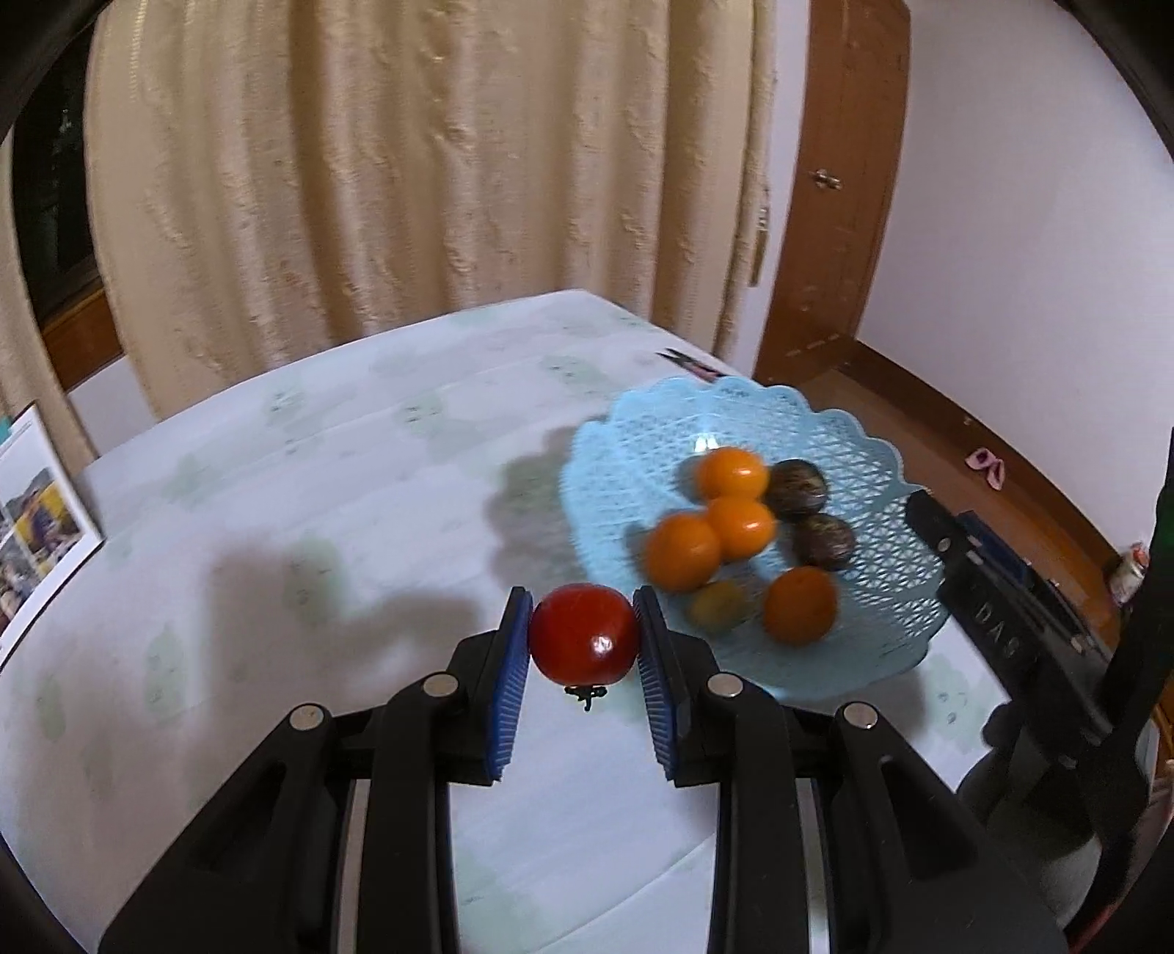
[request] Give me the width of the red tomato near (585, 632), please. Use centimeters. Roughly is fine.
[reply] 3 centimeters
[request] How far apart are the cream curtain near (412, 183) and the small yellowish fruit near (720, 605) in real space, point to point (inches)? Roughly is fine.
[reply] 26 inches
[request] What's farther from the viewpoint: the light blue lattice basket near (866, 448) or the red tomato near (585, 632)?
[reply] the light blue lattice basket
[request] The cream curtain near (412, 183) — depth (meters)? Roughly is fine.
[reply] 0.51 meters
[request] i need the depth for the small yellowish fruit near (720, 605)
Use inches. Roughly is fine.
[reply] 8 inches
